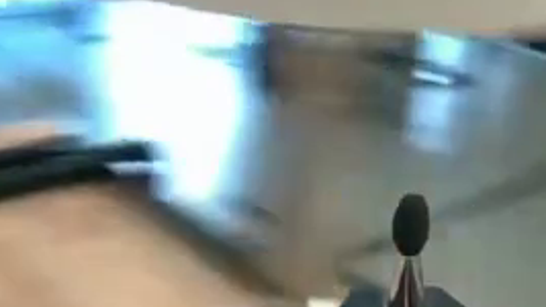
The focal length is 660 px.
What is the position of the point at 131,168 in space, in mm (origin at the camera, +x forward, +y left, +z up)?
(703, 142, -17)

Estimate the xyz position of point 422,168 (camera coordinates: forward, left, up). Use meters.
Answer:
(2.924, -0.669, -0.068)

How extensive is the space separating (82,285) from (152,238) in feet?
0.29

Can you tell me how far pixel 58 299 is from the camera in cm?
51.4

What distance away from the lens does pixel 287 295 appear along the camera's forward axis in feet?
1.19

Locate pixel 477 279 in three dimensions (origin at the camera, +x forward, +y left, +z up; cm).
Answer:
(211.8, -67.6, -41.4)

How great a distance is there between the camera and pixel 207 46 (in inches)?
170.12

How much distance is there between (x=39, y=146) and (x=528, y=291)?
1.76 metres

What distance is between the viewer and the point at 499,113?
3.71m

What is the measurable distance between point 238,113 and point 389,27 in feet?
10.41

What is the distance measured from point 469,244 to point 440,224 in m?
0.17

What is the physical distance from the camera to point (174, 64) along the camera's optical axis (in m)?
4.03

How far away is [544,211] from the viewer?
2.60 m

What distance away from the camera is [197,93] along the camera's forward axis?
359.3 cm

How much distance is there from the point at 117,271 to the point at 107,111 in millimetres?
2746

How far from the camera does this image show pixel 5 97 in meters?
3.31

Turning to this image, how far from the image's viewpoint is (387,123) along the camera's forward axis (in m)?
3.43
